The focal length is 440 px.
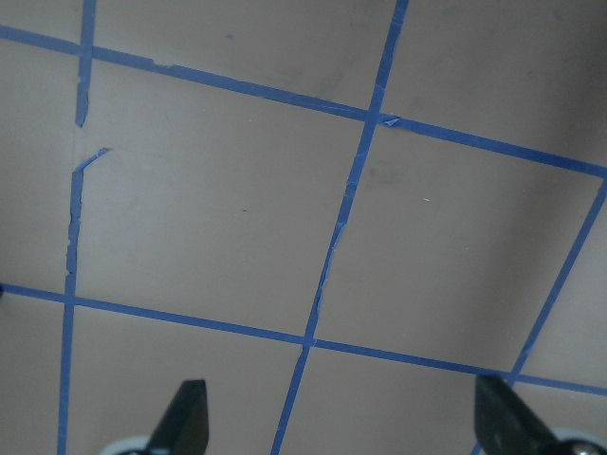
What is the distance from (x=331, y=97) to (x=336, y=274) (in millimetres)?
170

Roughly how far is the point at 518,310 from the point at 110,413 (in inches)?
18.07

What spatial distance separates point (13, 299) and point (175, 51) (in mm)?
293

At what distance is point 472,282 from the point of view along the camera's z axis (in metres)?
0.45

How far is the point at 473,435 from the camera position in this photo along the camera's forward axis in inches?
20.62

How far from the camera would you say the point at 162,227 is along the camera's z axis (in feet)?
1.36

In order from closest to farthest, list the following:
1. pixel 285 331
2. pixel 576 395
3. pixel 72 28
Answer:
pixel 72 28
pixel 285 331
pixel 576 395

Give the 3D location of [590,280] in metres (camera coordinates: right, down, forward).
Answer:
(0.295, 0.053, 0.453)

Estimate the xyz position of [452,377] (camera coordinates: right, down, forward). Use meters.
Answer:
(0.165, 0.166, 0.491)

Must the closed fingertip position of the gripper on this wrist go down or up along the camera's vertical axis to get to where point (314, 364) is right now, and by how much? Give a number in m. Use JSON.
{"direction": "down", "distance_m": 0.089}

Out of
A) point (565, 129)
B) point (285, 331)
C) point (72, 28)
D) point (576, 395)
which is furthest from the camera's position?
point (576, 395)

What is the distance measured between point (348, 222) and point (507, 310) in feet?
0.65

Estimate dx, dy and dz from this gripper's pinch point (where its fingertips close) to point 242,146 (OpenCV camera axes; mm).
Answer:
(-67, -131, 230)

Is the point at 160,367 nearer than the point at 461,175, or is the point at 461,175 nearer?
the point at 461,175

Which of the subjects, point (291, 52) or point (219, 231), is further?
point (219, 231)

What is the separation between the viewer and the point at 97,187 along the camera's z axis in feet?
1.31

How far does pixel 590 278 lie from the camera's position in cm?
45.2

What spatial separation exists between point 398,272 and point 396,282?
0.039ft

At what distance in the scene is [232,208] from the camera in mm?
410

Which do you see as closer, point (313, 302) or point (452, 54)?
point (452, 54)

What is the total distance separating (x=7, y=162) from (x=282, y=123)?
24.6 centimetres

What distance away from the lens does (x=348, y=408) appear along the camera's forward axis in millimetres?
501

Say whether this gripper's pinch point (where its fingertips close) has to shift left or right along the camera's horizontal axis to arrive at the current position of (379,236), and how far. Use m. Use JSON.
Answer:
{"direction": "right", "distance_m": 0.061}

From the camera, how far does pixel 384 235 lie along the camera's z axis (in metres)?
0.43

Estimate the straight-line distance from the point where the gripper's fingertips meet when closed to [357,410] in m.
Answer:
0.38

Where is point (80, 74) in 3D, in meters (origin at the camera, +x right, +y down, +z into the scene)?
(-0.186, -0.128, 0.364)

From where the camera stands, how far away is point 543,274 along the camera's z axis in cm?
44.8
